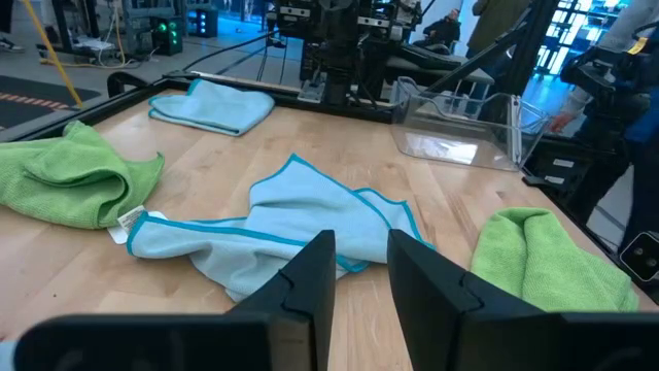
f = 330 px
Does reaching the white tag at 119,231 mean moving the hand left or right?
left
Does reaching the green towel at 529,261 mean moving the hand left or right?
right
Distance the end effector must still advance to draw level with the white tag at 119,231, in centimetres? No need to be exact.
18 cm
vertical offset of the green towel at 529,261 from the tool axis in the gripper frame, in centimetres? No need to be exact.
down: 12 cm
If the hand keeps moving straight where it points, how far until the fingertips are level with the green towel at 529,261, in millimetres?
188 mm
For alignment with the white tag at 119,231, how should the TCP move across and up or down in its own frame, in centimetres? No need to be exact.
left: 21 cm / down: 9 cm
